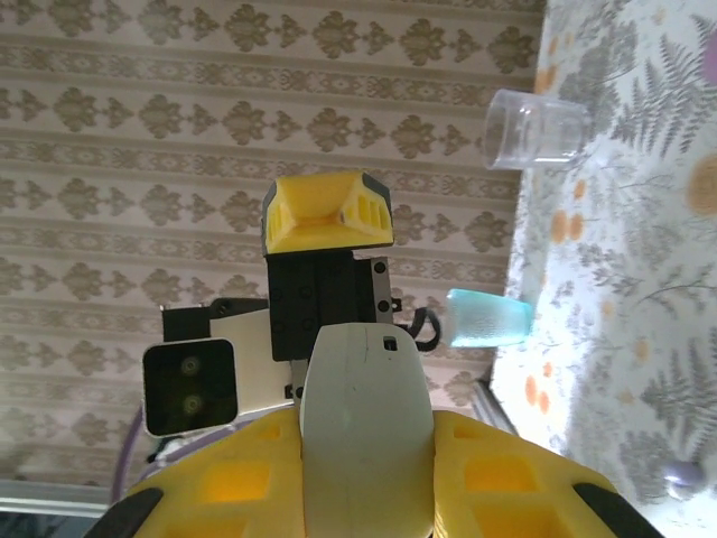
Looking at the point at column 169, row 482 and the point at column 669, row 178, the camera sits closer to the point at column 169, row 482.
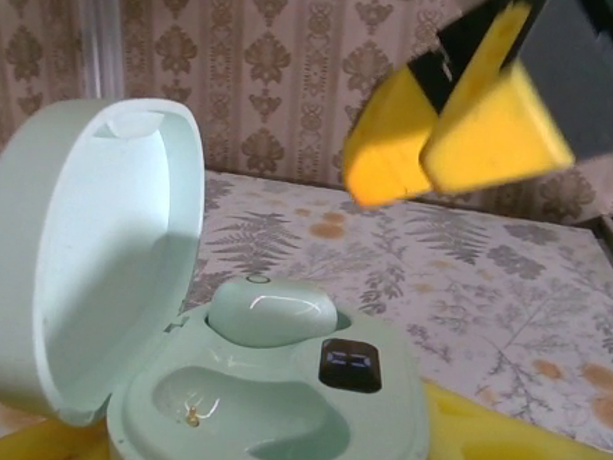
Looking at the point at column 356, row 259 and the point at column 517, row 7, the camera sits closer to the point at column 517, row 7.
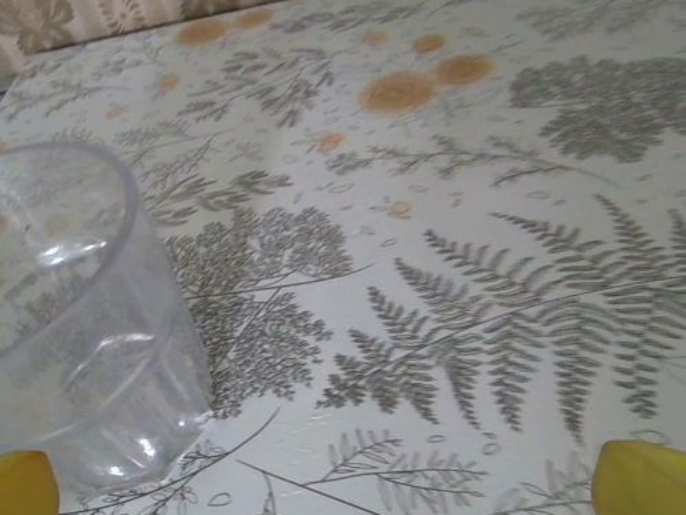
Looking at the point at column 499, row 62 and the point at column 292, row 389, the camera sits closer to the point at column 292, row 389.
